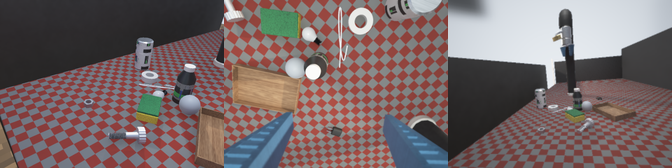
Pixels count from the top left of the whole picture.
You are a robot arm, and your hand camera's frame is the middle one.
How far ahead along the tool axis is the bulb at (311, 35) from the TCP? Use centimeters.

Along the tool axis, the bulb at (311, 35) sits beyond the tool tip by 27.7 centimeters.

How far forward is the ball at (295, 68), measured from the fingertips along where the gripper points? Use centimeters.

To be level with the ball at (295, 68), the gripper must still advance 25.2 centimeters.

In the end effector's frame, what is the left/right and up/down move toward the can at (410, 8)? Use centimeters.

In the plane at right angles to the fingers, the tool must move to align with the can at (410, 8) by 12.7 centimeters right and 10.3 centimeters up.

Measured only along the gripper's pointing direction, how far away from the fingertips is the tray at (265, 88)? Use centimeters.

For the fingertips to be even with the tray at (265, 88), the arm must advance 30.0 centimeters.

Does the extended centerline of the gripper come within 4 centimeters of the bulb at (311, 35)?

No

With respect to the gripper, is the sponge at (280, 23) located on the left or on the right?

The sponge at (280, 23) lies to the gripper's left.

